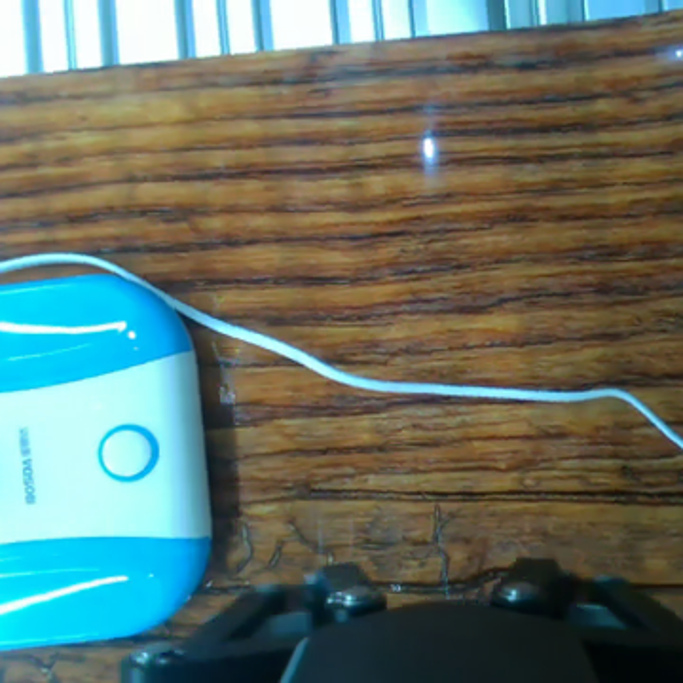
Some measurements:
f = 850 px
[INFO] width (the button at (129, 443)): 1.0 inches
